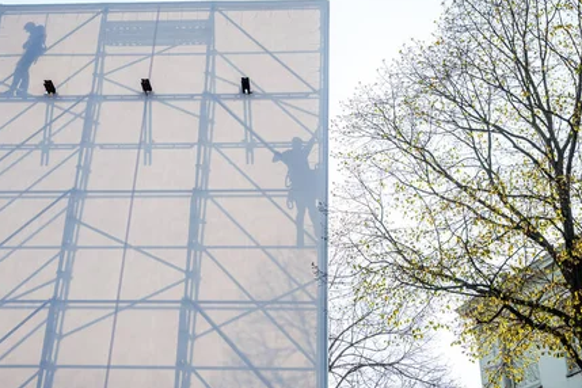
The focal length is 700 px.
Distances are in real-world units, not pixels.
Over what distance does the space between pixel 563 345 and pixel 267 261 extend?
5104 millimetres

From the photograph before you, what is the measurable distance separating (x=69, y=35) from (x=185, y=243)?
535 cm

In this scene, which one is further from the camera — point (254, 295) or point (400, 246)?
point (254, 295)

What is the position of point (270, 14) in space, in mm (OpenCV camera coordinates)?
(-418, -3682, 14434)

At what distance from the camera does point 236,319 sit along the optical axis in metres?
11.5

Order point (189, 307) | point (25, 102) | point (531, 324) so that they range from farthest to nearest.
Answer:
point (25, 102), point (189, 307), point (531, 324)

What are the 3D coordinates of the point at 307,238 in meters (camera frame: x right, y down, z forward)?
(0.28, 0.75, 12.05)

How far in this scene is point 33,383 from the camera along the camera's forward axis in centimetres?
1107

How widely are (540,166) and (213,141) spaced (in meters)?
6.04

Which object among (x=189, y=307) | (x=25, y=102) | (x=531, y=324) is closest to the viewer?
(x=531, y=324)

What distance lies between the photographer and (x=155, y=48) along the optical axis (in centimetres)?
1410

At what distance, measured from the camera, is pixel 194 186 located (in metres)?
12.6

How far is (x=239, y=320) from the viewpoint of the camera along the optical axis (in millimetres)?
11519

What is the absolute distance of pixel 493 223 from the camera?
9.09 meters

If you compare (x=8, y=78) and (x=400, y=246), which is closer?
(x=400, y=246)

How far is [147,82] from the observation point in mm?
13409

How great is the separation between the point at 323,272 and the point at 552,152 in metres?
4.11

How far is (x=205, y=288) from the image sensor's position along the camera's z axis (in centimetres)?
1177

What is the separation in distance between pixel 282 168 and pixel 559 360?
694 centimetres

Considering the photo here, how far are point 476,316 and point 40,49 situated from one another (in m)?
10.1

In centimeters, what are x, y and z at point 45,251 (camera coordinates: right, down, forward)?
(-425, 100, 1215)

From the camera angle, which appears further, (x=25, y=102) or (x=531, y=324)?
(x=25, y=102)

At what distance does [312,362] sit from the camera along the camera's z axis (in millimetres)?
11218
